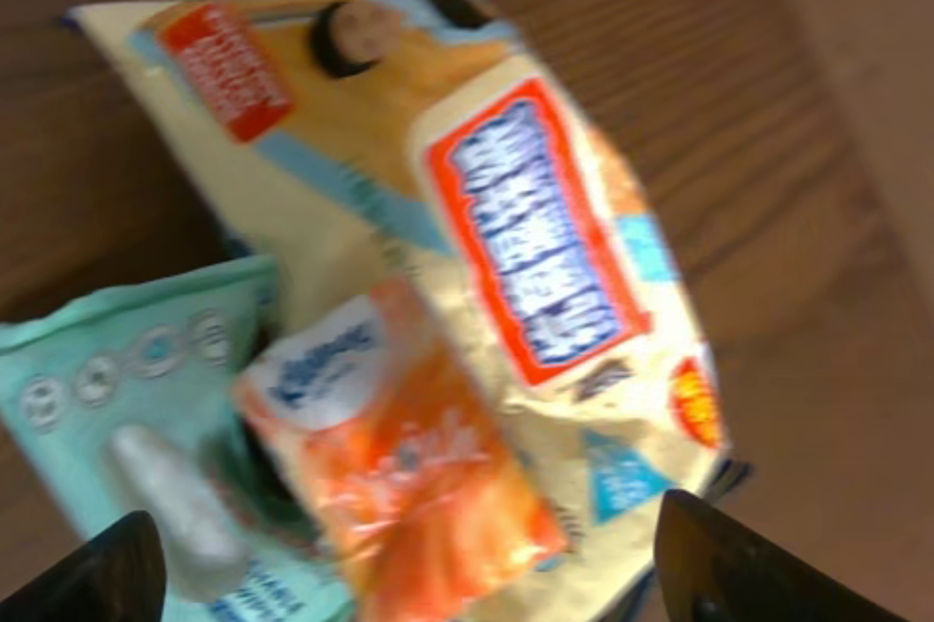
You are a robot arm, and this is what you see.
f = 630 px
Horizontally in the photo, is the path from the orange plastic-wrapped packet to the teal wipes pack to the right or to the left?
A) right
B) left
B

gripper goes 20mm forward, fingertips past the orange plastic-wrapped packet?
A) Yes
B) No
B

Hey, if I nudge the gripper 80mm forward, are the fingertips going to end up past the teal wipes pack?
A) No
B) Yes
B

